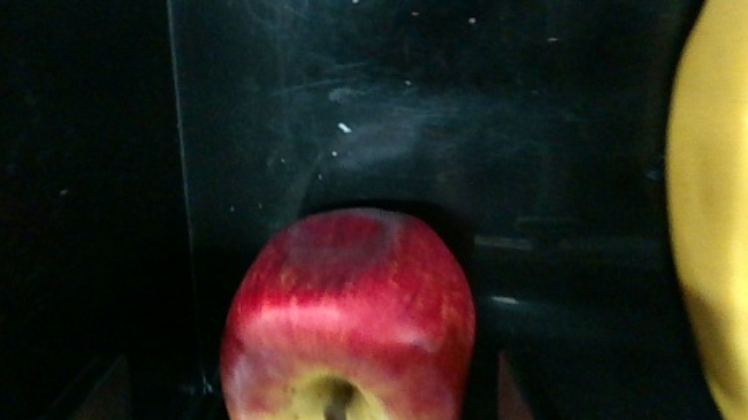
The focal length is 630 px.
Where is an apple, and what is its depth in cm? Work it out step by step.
Location: (349, 320)
Edge pixels: (224, 329), (466, 374)
Apparent size = sqrt((466 - 224)^2 + (374 - 329)^2) = 246 px
Real size ≈ 6.0 cm
Distance = focal length * real size / apparent size = 630 * 6.0 / 246 = 15.4 cm
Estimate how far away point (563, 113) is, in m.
0.180
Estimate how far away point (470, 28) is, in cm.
17.6
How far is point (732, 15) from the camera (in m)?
0.142
